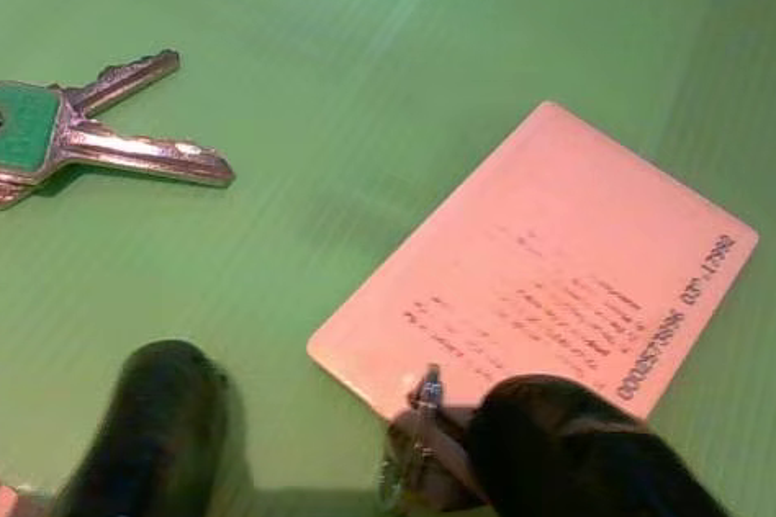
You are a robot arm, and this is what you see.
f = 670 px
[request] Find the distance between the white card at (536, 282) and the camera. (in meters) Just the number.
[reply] 0.12
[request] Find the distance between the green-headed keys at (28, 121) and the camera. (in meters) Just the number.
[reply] 0.13
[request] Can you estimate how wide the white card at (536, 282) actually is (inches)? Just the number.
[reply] 2
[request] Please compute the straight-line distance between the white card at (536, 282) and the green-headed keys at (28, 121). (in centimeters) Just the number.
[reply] 10
